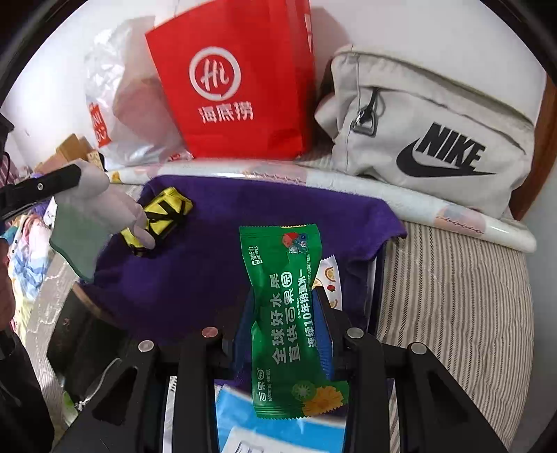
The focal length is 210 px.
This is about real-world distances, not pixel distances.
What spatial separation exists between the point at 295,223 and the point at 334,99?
18.0cm

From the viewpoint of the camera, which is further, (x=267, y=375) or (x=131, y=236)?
(x=131, y=236)

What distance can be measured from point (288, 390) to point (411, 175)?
0.821 ft

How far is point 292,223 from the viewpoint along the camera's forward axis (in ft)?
0.80

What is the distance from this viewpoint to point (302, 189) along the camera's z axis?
0.24 meters

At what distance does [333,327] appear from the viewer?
0.272 ft

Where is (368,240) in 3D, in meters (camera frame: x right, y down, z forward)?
(0.085, 0.004, 0.201)

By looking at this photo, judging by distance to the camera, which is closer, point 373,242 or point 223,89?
point 373,242

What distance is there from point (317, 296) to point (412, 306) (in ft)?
0.46

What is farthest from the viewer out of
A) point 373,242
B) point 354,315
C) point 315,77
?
point 315,77

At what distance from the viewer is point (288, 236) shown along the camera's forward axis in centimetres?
14.2

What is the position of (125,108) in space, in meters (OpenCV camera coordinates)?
(-0.276, -0.223, 0.245)

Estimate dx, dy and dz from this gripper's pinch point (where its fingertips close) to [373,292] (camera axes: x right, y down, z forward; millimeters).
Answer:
(80, 13, 47)

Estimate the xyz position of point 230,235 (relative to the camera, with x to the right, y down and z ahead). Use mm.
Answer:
(-62, -2, 249)

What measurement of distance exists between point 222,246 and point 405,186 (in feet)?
0.76

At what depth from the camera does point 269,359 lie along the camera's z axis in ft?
0.33

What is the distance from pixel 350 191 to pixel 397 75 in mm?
159

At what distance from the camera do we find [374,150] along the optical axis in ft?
0.74

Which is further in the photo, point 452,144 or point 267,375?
point 452,144

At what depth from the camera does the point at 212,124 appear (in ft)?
0.97

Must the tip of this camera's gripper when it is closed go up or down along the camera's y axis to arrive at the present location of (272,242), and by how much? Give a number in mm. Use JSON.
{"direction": "up", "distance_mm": 33}

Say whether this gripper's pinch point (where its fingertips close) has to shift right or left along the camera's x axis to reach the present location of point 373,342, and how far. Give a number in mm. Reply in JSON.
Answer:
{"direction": "right", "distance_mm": 34}

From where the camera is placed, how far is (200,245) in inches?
9.62

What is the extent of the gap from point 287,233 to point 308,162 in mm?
219

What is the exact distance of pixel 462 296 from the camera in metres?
0.17

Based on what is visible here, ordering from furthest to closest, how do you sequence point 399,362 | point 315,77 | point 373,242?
point 315,77 → point 373,242 → point 399,362

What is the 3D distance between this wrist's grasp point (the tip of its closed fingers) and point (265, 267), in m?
0.02
